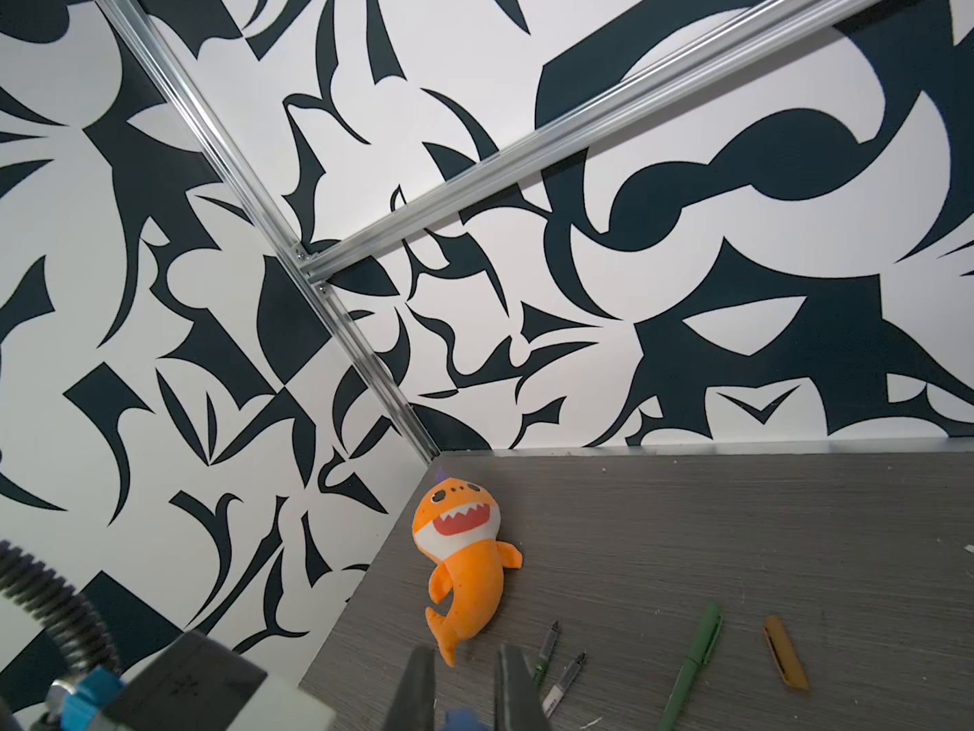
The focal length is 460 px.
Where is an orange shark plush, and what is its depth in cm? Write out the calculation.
Pixel: (455, 526)
Opposite edges: (431, 575), (521, 560)
Span in pixels = √((521 − 431)² + (575 − 560)²) = 91 px
Real span ≈ 12.2 cm
Distance = focal length × real span / span in pixels = 460 × 12.2 / 91 = 61.7 cm
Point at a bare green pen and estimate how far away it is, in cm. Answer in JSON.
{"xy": [550, 639], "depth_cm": 51.6}
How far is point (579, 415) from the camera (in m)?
0.720
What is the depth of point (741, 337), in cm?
52.7
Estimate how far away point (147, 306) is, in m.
0.618
